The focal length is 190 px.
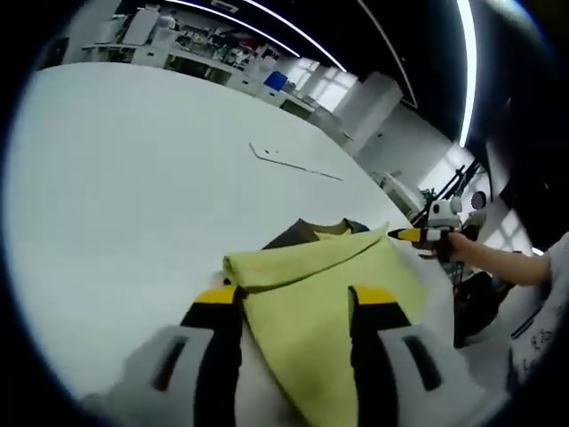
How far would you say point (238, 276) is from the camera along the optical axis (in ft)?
0.436

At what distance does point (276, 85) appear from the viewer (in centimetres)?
212.5

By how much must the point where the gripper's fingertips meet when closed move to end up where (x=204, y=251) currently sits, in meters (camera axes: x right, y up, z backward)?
(-0.072, 0.015, -0.018)

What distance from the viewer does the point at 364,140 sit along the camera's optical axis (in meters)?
4.211

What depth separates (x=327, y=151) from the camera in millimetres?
716

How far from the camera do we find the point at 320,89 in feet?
17.274

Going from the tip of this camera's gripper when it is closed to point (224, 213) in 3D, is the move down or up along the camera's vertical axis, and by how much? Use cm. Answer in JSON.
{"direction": "up", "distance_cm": 4.6}

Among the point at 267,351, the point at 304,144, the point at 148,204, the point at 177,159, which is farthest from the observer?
the point at 304,144

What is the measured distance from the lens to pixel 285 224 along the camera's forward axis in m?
0.232

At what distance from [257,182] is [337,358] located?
0.239 metres

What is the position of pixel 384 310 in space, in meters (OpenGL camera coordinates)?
(0.046, -0.050, -0.076)

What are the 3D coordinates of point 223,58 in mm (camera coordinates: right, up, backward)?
(-1938, 4210, -3699)

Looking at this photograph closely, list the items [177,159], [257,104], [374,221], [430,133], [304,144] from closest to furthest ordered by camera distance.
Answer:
1. [177,159]
2. [374,221]
3. [304,144]
4. [257,104]
5. [430,133]

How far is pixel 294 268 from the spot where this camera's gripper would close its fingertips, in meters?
0.050

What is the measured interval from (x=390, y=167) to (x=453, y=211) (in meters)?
4.804

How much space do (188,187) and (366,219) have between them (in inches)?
14.81

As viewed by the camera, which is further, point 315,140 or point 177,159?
point 315,140

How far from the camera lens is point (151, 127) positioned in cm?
20.6

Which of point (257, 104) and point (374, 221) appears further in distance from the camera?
point (257, 104)

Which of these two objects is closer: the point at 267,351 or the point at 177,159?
the point at 267,351

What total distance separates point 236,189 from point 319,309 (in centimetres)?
16.7

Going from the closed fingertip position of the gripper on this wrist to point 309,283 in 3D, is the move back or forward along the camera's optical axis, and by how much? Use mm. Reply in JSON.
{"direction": "forward", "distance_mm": 53}

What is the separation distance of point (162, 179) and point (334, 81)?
6511 millimetres

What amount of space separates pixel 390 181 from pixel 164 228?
2.399 metres

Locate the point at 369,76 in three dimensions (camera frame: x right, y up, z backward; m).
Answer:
(1.948, 3.375, -3.621)

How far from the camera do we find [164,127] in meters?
0.225

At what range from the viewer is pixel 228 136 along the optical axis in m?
0.321
